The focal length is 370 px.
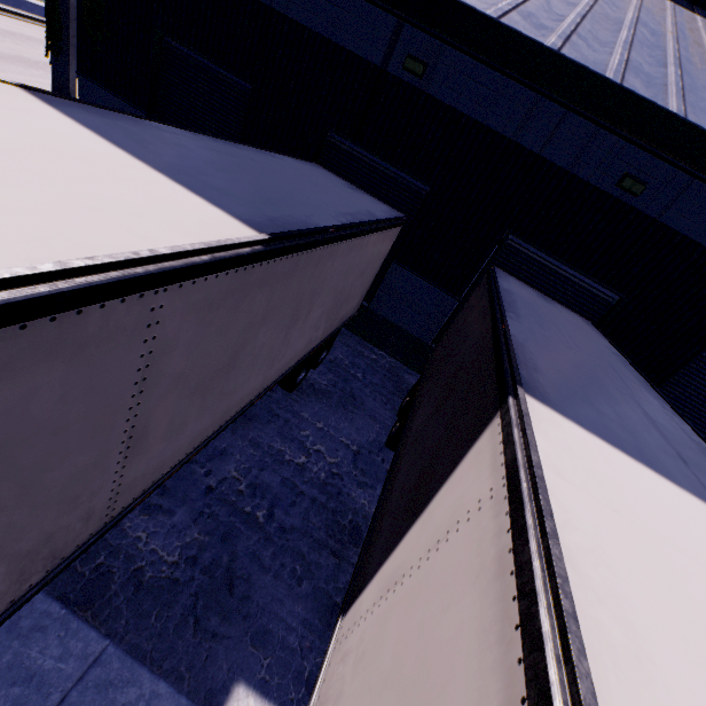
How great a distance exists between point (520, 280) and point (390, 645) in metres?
8.53

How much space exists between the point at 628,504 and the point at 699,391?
30.4 feet

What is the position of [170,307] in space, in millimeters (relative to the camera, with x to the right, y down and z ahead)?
(-1165, -288, 2347)

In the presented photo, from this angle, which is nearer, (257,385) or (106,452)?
(106,452)

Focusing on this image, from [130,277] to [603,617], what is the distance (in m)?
2.52

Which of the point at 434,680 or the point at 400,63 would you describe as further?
the point at 400,63

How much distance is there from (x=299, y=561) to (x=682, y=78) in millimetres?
6725

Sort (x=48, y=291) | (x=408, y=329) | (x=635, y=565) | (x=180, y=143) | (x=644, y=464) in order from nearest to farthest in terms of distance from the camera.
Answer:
1. (x=48, y=291)
2. (x=635, y=565)
3. (x=644, y=464)
4. (x=180, y=143)
5. (x=408, y=329)

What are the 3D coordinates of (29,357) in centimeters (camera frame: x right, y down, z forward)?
(-143, 2, 162)

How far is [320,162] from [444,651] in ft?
32.9

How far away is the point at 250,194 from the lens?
392cm

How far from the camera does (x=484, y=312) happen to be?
19.9ft

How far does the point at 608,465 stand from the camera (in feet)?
8.02

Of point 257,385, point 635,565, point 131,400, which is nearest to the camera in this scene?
point 635,565

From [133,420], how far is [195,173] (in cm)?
241

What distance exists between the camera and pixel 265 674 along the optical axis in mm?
4116

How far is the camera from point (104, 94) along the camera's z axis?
10512 mm

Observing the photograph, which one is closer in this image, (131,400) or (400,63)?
(131,400)

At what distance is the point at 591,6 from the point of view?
373 cm

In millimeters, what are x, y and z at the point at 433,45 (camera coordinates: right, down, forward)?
(1641, -6237, 7494)

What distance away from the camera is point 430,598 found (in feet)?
7.13

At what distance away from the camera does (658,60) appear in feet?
10.5

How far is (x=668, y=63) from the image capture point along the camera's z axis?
3.22 metres
